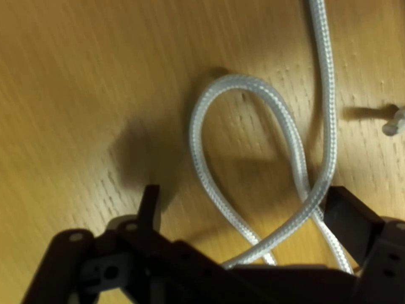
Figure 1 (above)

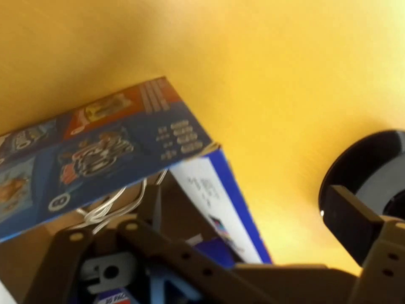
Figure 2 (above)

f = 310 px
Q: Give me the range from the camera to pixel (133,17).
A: ~35.0 cm
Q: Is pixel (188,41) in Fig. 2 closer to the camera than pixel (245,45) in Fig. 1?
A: no
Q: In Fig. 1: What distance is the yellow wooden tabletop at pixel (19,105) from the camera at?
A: ~15.0 cm
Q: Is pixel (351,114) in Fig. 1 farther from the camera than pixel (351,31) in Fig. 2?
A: no
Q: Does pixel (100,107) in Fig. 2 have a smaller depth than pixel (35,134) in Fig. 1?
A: no
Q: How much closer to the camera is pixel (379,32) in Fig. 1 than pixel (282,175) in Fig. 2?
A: 34.2 cm
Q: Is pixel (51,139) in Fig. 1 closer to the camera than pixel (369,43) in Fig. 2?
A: yes
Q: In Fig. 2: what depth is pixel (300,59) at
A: ~41.7 cm
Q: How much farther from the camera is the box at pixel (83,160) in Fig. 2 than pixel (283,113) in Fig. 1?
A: 6.8 cm
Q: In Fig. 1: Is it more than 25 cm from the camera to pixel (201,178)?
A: no
